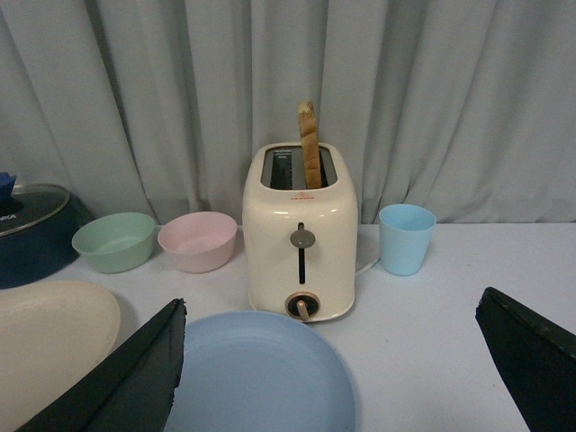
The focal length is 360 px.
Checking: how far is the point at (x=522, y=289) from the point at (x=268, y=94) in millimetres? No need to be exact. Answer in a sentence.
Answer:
The estimated distance from the point at (x=268, y=94) to the point at (x=522, y=289) is 434 mm.
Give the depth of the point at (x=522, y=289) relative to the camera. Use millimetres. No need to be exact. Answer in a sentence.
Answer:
The range from the camera to the point at (x=522, y=289) is 481 mm.
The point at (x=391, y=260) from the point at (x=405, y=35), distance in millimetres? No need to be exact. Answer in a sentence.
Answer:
From the point at (x=391, y=260) to the point at (x=405, y=35) it is 297 mm.
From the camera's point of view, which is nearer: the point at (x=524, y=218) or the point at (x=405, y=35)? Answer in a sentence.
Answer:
Between the point at (x=405, y=35) and the point at (x=524, y=218), the nearer to the camera turns out to be the point at (x=405, y=35).
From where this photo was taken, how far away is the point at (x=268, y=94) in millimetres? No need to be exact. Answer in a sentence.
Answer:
From the viewpoint of this photo, the point at (x=268, y=94) is 486 mm away.
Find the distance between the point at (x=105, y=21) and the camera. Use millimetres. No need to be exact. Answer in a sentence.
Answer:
Looking through the camera, the point at (x=105, y=21) is about 453 mm away.
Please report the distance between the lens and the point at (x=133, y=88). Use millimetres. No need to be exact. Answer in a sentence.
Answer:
The depth of the point at (x=133, y=88) is 495 mm.
